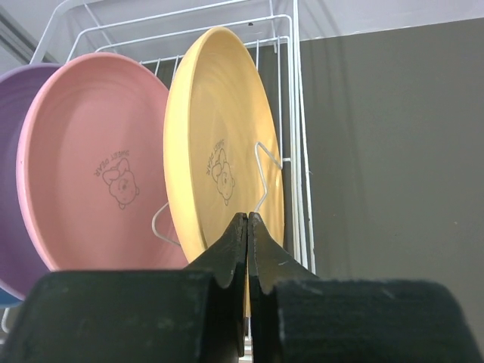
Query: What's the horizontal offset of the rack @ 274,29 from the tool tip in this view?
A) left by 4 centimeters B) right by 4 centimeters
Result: B
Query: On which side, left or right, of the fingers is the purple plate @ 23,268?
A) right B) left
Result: B
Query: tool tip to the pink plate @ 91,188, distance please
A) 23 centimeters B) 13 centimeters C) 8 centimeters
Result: B
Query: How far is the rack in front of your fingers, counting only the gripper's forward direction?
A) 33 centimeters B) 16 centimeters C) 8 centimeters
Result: A
